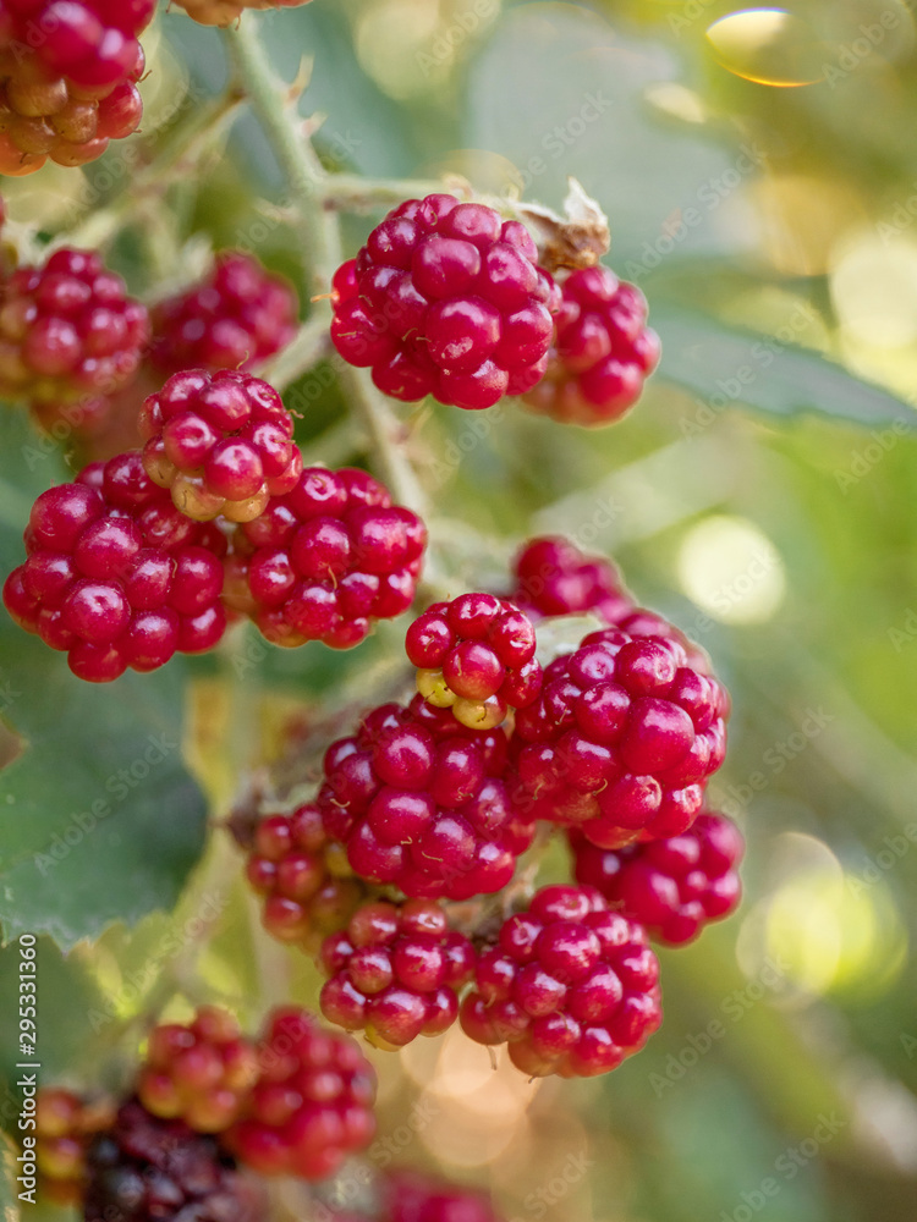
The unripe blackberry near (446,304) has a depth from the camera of 0.12 meters.
